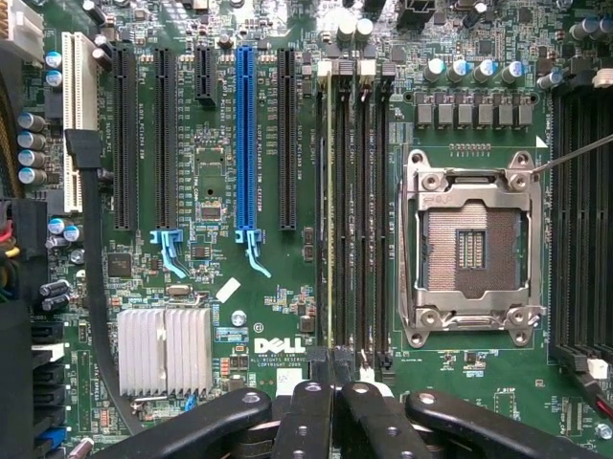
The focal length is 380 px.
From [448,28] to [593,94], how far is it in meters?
0.081

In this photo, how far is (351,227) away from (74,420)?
0.580ft

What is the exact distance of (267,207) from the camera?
0.195 meters

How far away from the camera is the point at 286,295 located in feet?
0.643

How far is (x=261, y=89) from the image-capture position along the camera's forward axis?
0.194m

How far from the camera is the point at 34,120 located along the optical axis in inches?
7.25

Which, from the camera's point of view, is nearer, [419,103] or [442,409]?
[442,409]

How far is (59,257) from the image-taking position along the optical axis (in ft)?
0.632

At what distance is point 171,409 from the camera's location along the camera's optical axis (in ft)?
0.638

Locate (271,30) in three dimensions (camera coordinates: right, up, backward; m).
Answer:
(-0.017, 0.105, -0.193)

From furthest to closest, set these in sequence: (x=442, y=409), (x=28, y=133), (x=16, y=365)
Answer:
(x=28, y=133) → (x=16, y=365) → (x=442, y=409)

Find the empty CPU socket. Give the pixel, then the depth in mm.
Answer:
[472, 247], 196 mm

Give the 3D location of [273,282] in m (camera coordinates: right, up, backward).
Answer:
(-0.017, -0.025, -0.196)

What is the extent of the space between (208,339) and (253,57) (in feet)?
0.469

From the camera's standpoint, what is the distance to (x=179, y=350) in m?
0.186

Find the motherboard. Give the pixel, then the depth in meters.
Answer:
(219,171), 0.194 meters

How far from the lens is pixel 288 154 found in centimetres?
19.2

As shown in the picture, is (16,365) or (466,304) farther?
(466,304)

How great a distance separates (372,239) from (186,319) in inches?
3.99
